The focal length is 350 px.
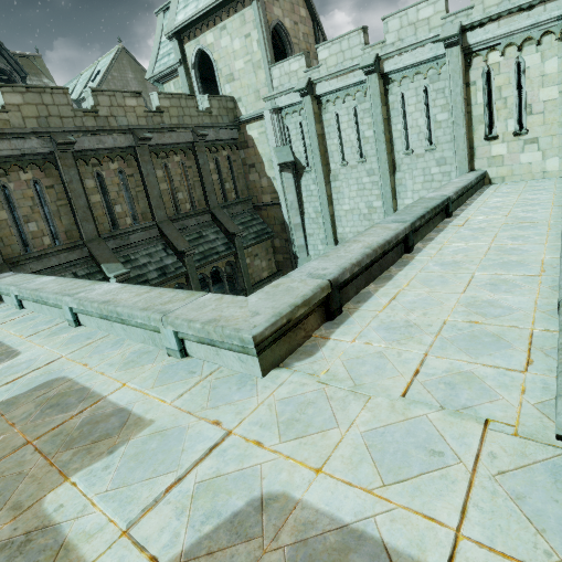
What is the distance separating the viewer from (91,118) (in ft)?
45.3

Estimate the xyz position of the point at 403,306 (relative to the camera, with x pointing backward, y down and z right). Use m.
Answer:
(-4.82, 0.33, 1.69)

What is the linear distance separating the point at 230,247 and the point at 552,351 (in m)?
16.1

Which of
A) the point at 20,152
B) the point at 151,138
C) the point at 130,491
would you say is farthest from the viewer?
the point at 151,138

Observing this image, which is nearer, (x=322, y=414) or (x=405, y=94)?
(x=322, y=414)

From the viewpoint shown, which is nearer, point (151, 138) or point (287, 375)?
point (287, 375)

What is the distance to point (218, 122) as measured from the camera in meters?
18.6

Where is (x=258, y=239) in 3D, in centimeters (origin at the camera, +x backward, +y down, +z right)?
(-1986, -243, -122)

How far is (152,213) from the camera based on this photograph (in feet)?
53.2

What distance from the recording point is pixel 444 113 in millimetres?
13453

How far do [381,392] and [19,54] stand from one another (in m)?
38.6

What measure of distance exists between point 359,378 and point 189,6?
2284cm

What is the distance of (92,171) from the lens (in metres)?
14.3

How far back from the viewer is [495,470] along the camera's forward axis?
2.34 m

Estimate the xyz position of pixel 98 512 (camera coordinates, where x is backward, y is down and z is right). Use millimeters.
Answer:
(-2717, 1640, -1294)

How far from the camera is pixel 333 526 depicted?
2221 millimetres

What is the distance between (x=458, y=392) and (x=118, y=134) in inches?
629

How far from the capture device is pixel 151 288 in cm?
598

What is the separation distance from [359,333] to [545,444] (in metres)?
2.13

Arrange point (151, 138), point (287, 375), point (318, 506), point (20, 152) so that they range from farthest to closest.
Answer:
point (151, 138), point (20, 152), point (287, 375), point (318, 506)

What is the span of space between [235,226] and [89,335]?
12963 millimetres

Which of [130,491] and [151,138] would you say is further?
[151,138]

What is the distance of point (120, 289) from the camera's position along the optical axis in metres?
6.32
